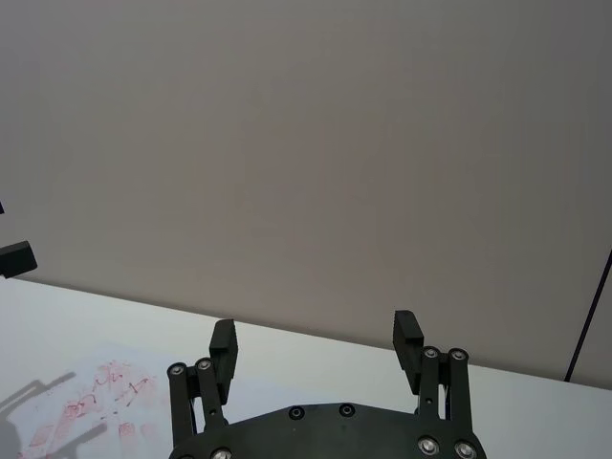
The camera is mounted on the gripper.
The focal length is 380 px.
Query: Point (158, 386) — depth, in millimeters?
Result: 386
Query: How far away does point (104, 255) sit from the point where this was shot, in millimeters?
Result: 539
Query: Could you estimate how far point (512, 193) is from the camera, in millimeters?
Result: 327
Query: What depth would a depth sensor at the camera report for point (159, 155), in millimeters?
Result: 452
Query: Camera distance of point (217, 40), in millimeters?
Result: 374
Query: Which object lies further away from the lens, point (508, 300) or point (49, 207)?
Result: point (49, 207)
